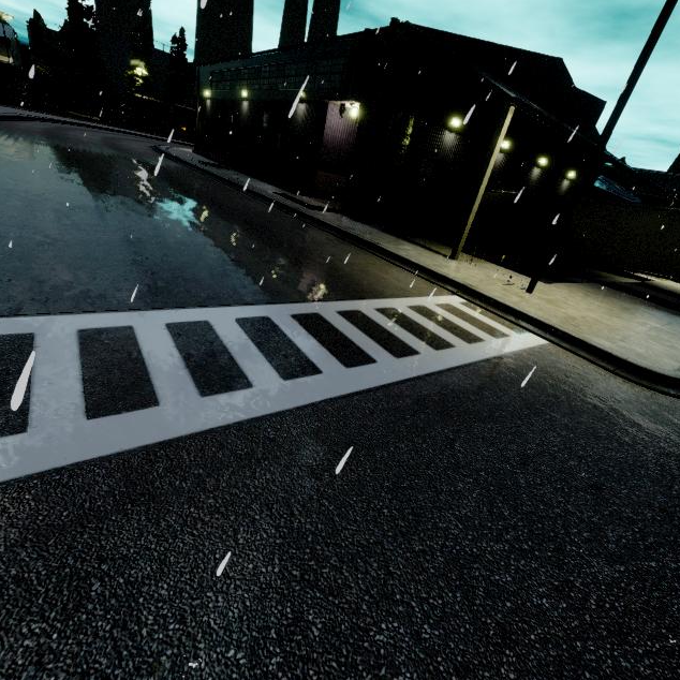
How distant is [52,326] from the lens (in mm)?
4482

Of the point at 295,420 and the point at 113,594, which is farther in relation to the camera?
the point at 295,420

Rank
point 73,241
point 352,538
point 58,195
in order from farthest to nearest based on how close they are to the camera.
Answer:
point 58,195 → point 73,241 → point 352,538

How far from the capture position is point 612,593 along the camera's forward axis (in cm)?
286

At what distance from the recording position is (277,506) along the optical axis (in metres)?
2.91

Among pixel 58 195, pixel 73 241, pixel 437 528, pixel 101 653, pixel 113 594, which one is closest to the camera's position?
pixel 101 653

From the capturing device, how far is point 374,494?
10.6 ft

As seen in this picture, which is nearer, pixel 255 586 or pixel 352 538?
pixel 255 586

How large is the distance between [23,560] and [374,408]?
3.37m

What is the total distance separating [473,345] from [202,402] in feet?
17.5

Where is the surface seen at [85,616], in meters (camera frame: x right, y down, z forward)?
(-1.50, 1.63, 2.03)

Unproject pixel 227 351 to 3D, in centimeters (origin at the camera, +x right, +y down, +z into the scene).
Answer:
(-158, 16, 486)

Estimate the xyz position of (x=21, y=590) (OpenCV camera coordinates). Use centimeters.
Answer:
(-192, 151, 207)

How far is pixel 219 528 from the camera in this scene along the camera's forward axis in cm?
265

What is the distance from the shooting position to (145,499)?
2.73 m

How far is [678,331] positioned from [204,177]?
978 inches

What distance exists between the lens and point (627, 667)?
240cm

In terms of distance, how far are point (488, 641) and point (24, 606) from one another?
2.94m

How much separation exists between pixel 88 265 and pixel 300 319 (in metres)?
4.07

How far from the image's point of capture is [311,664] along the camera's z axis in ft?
6.73

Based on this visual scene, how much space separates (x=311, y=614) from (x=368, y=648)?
0.41 metres

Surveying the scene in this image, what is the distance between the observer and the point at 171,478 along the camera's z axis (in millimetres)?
2929

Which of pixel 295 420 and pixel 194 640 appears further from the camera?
pixel 295 420
